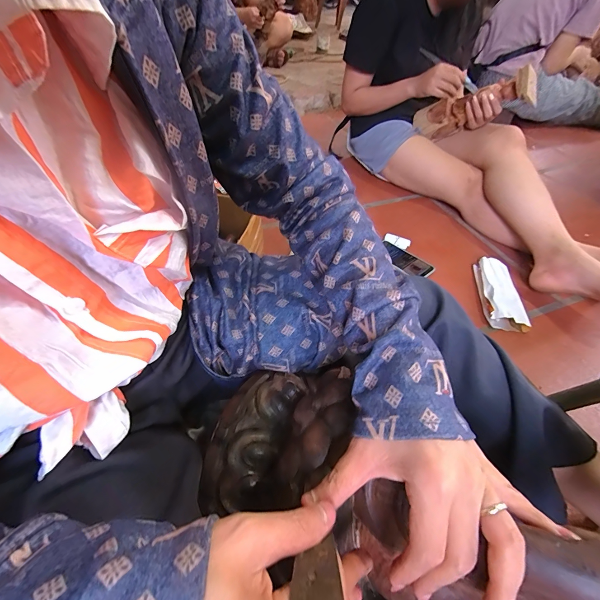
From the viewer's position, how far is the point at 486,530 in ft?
0.567

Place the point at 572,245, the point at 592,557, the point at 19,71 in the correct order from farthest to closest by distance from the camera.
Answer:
the point at 572,245 → the point at 592,557 → the point at 19,71

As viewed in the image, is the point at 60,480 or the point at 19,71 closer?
the point at 19,71

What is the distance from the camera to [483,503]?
17.8 centimetres

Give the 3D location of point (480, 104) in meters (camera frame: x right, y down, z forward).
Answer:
(0.480, -0.519, 0.807)

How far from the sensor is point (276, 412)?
0.299 metres

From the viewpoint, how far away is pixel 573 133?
52.65 inches

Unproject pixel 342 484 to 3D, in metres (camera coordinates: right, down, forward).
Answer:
(0.027, 0.119, 0.197)

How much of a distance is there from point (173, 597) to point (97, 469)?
14.4 cm

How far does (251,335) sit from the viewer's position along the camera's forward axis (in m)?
0.325

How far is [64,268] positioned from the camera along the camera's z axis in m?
0.188

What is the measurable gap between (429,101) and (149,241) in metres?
1.054

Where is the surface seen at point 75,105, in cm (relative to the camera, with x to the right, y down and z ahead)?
(-11.9, -10.3, 16.2)

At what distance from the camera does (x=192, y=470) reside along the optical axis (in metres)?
0.255

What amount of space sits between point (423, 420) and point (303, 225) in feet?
0.668

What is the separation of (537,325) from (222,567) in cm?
74.0

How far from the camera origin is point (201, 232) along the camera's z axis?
0.856 ft

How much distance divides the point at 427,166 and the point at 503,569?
3.202 ft

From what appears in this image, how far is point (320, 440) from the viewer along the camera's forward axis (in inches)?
9.28

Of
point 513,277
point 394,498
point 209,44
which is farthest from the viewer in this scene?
point 513,277

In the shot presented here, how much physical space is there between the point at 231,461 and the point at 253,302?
0.514ft

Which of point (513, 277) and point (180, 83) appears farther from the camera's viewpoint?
point (513, 277)

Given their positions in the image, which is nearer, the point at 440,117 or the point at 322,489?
the point at 322,489
